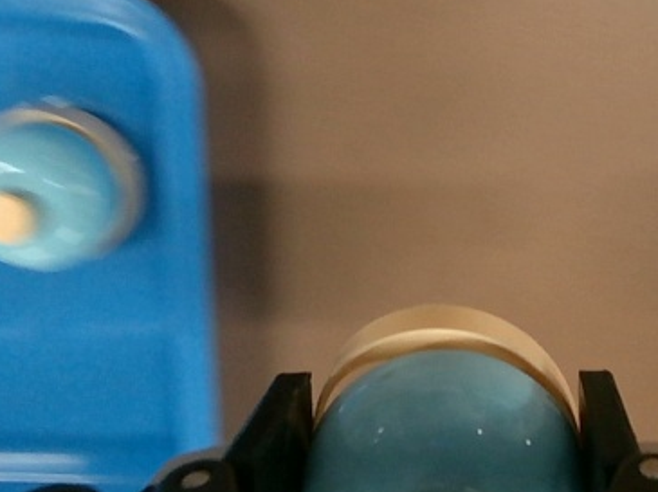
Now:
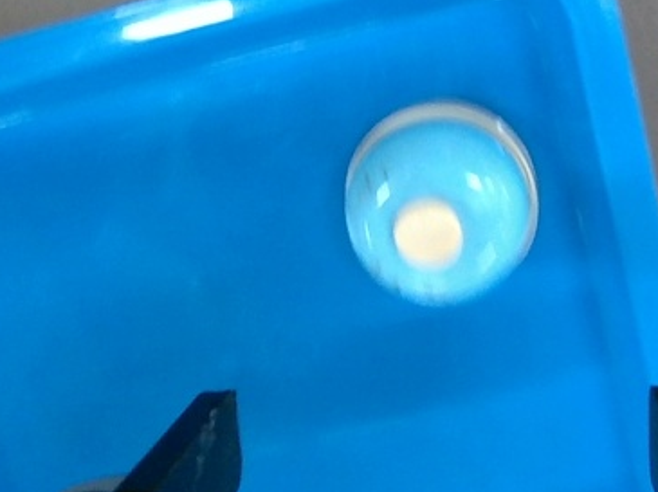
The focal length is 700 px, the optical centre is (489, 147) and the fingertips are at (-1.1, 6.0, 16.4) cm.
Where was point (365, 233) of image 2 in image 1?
out of view
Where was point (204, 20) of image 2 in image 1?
out of view
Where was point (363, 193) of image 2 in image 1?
out of view
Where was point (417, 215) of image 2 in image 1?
out of view
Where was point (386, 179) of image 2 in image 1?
out of view
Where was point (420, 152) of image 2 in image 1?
[14, 152]
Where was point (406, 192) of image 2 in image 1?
out of view
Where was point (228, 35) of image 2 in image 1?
out of view
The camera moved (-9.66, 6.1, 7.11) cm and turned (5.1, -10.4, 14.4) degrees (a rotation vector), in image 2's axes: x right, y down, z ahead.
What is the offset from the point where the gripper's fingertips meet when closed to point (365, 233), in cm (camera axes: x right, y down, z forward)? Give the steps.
Match in image 1: out of view, so can't triangulate
Depth by eye: about 20.9 cm
Right of the camera = (x - centre x) * depth / focal length = (365 - 489) * 20.9 / 700 = -3.7 cm
Down from the camera = (y - centre y) * depth / focal length = (233 - 147) * 20.9 / 700 = 2.6 cm
Offset = (right, down, depth) - fingertips = (-3.7, 2.6, 20.9) - (-1.1, 6.0, 16.4) = (-2.6, -3.4, 4.5) cm
Between the fingers? no
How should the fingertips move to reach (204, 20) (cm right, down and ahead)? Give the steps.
Match in image 1: out of view, so can't triangulate
Depth by eye: about 19.9 cm
Right of the camera = (x - centre x) * depth / focal length = (204 - 489) * 19.9 / 700 = -8.1 cm
Down from the camera = (y - centre y) * depth / focal length = (20 - 147) * 19.9 / 700 = -3.6 cm
Offset = (right, down, depth) - fingertips = (-8.1, -3.6, 19.9) - (-1.1, 6.0, 16.4) = (-7.0, -9.6, 3.5) cm
Between the fingers? no
